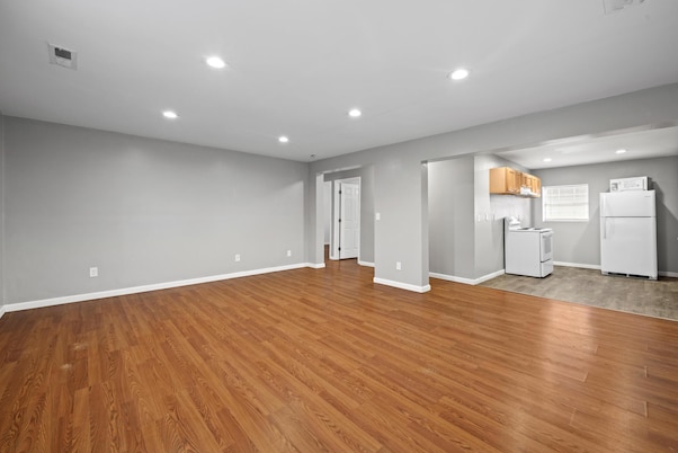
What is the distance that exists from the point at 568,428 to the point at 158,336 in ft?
11.4

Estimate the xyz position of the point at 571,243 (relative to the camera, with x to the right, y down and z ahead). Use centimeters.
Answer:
(579, 43, 690)

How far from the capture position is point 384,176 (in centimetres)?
502

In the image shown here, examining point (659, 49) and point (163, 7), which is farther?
point (659, 49)

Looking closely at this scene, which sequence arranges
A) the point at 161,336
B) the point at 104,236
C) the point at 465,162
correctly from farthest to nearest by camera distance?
the point at 465,162
the point at 104,236
the point at 161,336

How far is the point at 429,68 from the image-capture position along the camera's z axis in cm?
236

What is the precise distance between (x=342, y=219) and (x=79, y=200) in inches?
207

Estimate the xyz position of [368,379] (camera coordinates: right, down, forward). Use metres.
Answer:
(0.23, 1.16, 2.18)

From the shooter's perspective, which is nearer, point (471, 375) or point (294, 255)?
point (471, 375)

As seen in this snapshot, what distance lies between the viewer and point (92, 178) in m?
4.21

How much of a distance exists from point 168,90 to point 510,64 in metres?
3.19

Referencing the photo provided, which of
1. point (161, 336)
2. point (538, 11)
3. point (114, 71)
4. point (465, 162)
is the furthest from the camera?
point (465, 162)

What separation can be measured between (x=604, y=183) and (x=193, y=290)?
9.09 m

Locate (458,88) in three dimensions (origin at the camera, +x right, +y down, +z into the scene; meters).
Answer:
(1.17, -1.34, 2.70)

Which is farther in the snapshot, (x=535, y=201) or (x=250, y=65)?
(x=535, y=201)

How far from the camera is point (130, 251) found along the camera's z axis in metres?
4.53

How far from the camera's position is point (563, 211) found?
284 inches

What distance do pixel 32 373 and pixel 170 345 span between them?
932mm

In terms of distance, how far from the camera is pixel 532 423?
1.70 meters

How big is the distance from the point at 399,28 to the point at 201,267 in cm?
492

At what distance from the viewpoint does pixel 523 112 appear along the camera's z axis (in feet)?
10.6

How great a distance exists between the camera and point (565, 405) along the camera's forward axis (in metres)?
1.85

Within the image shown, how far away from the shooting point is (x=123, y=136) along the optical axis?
14.6 ft
